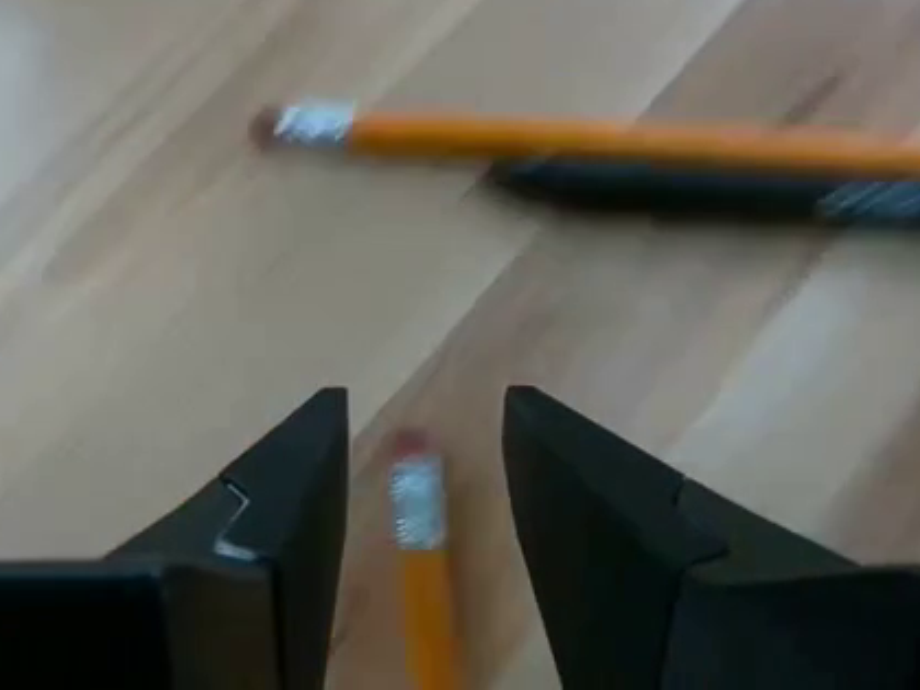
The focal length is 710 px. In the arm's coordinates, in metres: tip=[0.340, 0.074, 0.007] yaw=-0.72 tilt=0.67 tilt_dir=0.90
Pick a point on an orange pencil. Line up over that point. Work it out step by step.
Orange pencil: at (417, 472)
Going straight down, the gripper lands at: (435, 445)
Error right in the picture ≈ -0.003 m
Error up in the picture ≈ -0.005 m
Picture right, in the arm's axes = (cos(yaw), sin(yaw)) = (cos(-0.72), sin(-0.72)) = (0.752, -0.659)
Picture up, in the arm's axes = (-sin(yaw), cos(yaw)) = (0.659, 0.752)
Move = error right × picture right + error up × picture up = -0.003 × (0.752, -0.659) + (-0.005) × (0.659, 0.752) = (-0.006, -0.002) m
Target = tip + move = (0.340, 0.074) + (-0.006, -0.002) = (0.334, 0.072) m
Length of the move = √((-0.006)² + (-0.002)²) = 0.006 m
Already lined up (within 0.02 m)? 0.006 < 0.02, so yes
